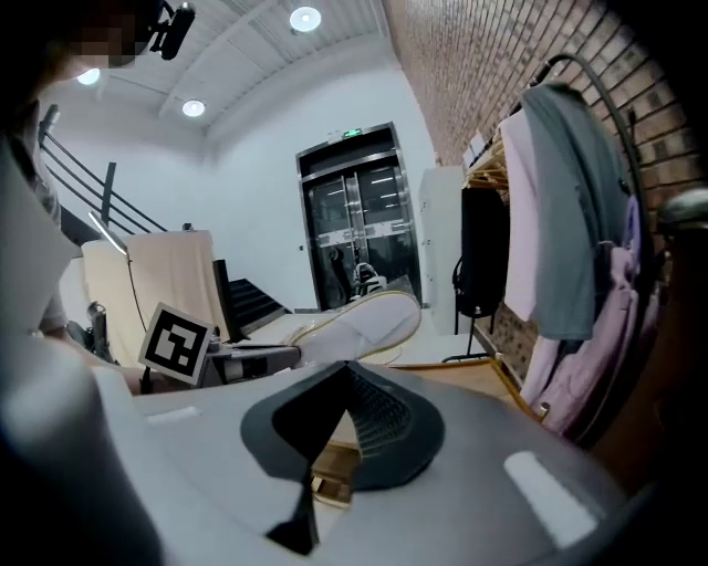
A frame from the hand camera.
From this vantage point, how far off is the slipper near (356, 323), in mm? 278
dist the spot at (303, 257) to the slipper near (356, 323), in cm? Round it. 304
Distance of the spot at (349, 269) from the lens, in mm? 3131
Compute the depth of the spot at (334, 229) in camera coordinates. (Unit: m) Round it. 3.08
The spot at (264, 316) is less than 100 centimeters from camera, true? no
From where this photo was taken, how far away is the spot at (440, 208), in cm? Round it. 152
